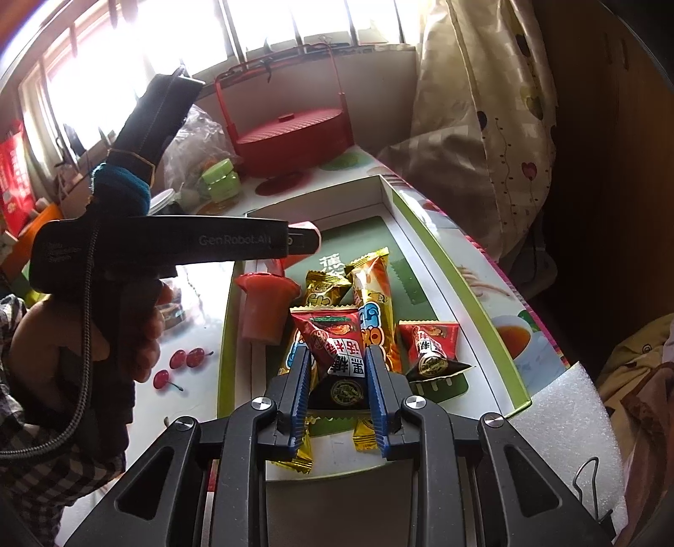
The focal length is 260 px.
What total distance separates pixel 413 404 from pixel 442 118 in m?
0.697

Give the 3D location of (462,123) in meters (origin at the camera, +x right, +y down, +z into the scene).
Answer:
(0.298, -0.386, 0.471)

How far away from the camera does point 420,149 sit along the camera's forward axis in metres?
0.518

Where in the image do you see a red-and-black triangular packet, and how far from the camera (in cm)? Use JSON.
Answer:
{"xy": [337, 354], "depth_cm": 11.0}

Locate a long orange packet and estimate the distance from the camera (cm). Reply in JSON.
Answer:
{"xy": [375, 290], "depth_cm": 15.7}

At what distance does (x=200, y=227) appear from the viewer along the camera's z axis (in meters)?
0.090

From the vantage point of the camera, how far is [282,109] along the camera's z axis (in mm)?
501

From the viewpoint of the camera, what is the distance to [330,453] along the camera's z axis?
4.73 inches

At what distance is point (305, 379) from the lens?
0.324ft

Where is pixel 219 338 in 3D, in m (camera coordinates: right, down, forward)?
(-0.097, 0.043, 0.197)

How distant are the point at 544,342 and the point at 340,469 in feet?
0.509

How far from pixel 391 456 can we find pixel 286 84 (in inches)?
26.50

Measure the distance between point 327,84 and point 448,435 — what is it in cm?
68.5

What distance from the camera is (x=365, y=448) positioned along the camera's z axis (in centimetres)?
11.2

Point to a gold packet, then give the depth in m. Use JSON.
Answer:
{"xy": [324, 290], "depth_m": 0.174}

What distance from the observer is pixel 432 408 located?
0.074 m

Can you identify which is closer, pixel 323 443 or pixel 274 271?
pixel 323 443

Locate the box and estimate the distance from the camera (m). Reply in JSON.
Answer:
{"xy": [494, 339], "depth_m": 0.110}

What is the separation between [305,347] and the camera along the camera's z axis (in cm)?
11.4

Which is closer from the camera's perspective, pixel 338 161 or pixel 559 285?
pixel 338 161

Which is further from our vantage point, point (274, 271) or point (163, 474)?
point (274, 271)
